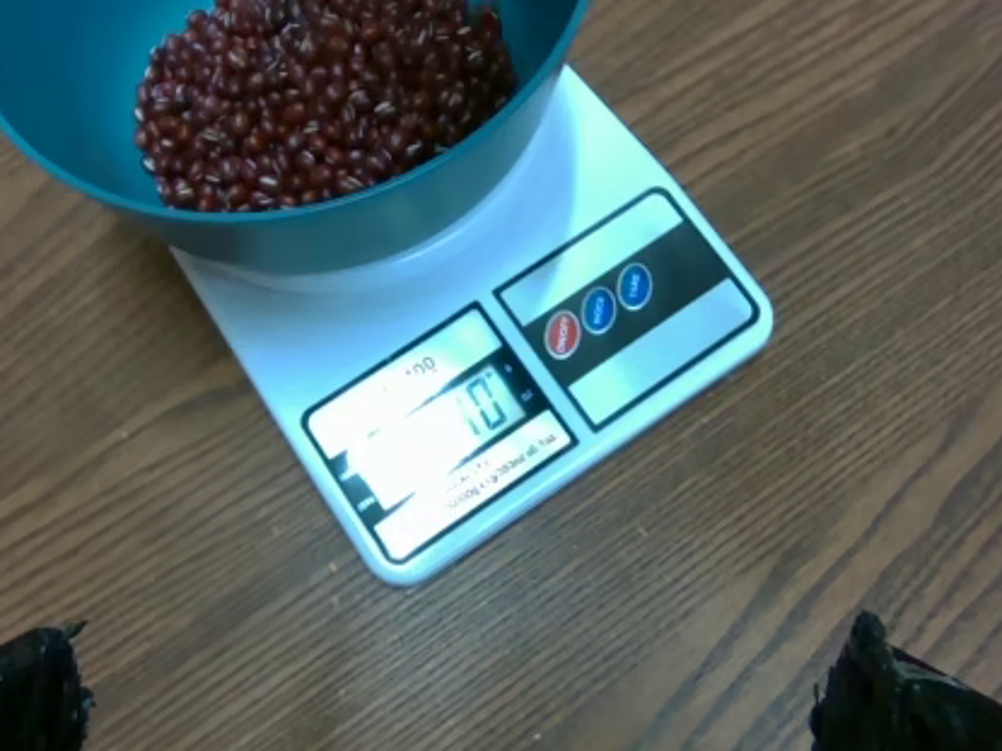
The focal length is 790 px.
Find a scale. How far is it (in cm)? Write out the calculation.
Pixel: (459, 368)
Endpoints: (282, 429), (671, 177)
Size in the image = sqrt((671 - 282)^2 + (429 - 177)^2) = 463 px
Real size: about 15.3 cm
Depth = focal length * real size / size in the image = 790 * 15.3 / 463 = 26.1 cm
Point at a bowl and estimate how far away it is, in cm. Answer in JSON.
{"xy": [63, 20], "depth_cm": 23.5}
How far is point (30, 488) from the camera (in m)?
0.265
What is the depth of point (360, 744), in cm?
23.2
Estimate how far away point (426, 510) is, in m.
0.237
